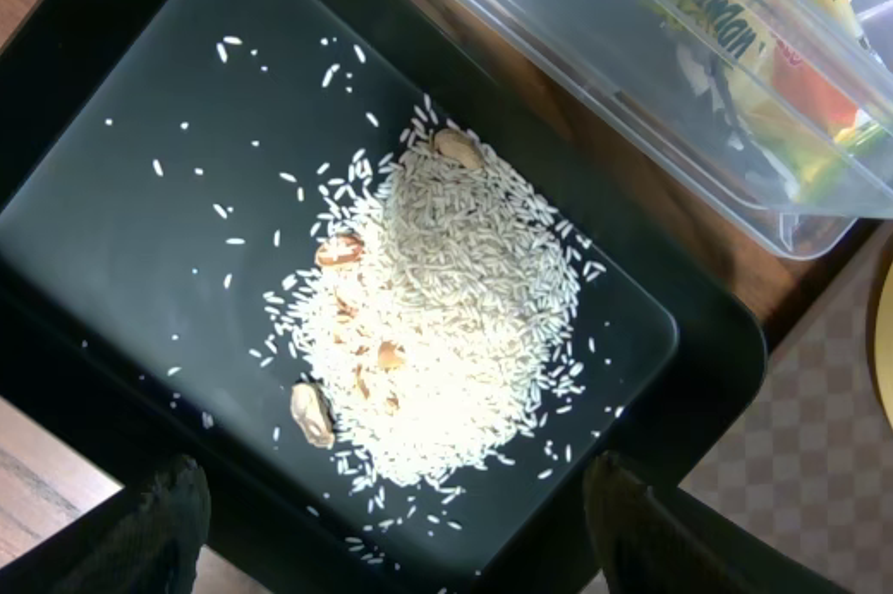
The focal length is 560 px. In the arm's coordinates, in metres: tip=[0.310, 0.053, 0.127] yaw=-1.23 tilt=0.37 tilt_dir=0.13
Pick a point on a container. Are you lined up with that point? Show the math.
Container: at (759, 76)
Where the gripper would land: (364, 339)
Error right in the picture ≈ 0.119 m
Error up in the picture ≈ 0.091 m
Picture right, in the arm's axes = (cos(yaw), sin(yaw)) = (cos(-1.23), sin(-1.23)) = (0.334, -0.942)
Picture up, in the arm's axes = (-sin(yaw), cos(yaw)) = (0.942, 0.334)
Move = error right · picture right + error up · picture up = 0.119 · (0.334, -0.942) + 0.091 · (0.942, 0.334) = (0.125, -0.082) m
Target = tip + move = (0.310, 0.053) + (0.125, -0.082) = (0.435, -0.029) m
Distance to move = √(0.125² + (-0.082)²) = 0.149 m
Lined up (within 0.02 m)? 0.149 ≥ 0.02, so no
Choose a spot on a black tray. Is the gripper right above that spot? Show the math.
Black tray: at (19, 308)
Where the gripper would land: (364, 339)
Error right in the picture ≈ -0.136 m
Error up in the picture ≈ 0.012 m
Picture right, in the arm's axes = (cos(yaw), sin(yaw)) = (cos(-1.23), sin(-1.23)) = (0.334, -0.942)
Picture up, in the arm's axes = (-sin(yaw), cos(yaw)) = (0.942, 0.334)
Move = error right · picture right + error up · picture up = -0.136 · (0.334, -0.942) + 0.012 · (0.942, 0.334) = (-0.034, 0.132) m
Target = tip + move = (0.310, 0.053) + (-0.034, 0.132) = (0.276, 0.185) m
Distance to move = √((-0.034)² + 0.132²) = 0.136 m
Lined up (within 0.02 m)? 0.136 ≥ 0.02, so no
